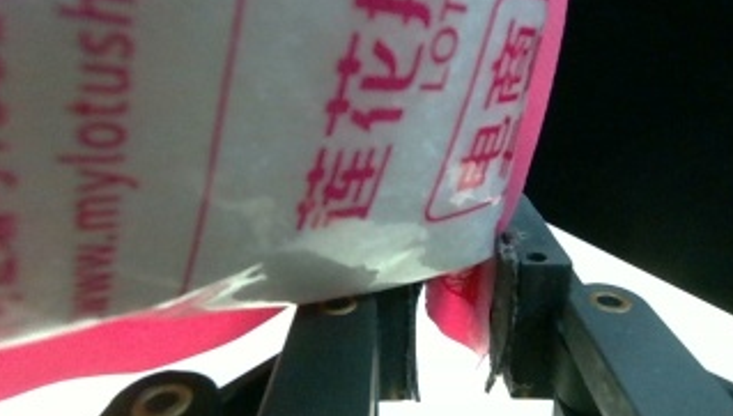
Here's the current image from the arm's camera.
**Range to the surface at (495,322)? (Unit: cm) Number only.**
8

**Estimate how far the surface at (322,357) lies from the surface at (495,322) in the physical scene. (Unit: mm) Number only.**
33

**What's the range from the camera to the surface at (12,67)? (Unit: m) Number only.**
0.04

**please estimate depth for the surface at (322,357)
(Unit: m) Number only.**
0.06

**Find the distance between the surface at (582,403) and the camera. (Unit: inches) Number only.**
3

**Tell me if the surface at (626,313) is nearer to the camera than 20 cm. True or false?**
true

